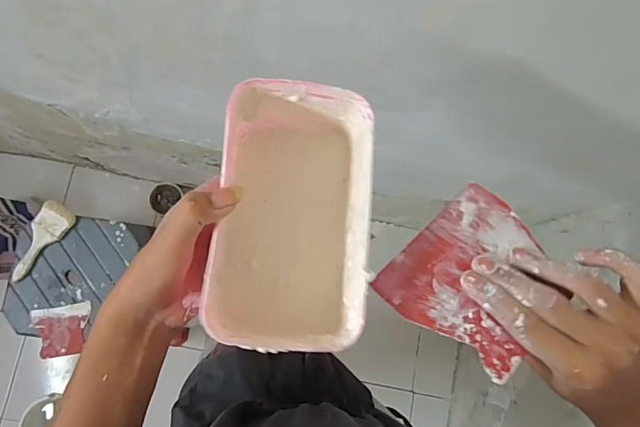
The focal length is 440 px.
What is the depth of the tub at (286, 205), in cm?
33.3
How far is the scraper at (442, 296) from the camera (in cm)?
31.7
